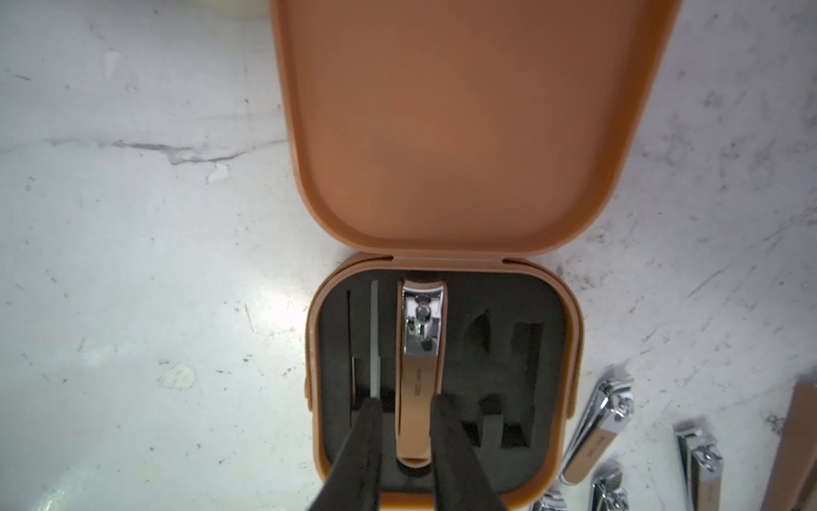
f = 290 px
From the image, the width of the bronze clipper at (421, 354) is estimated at 1.7 cm.
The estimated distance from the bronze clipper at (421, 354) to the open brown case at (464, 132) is 7.7 cm.
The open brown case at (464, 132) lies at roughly 9.6 cm from the camera.
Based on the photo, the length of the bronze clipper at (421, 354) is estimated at 8.1 cm.
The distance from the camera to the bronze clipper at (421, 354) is 11.2 cm.
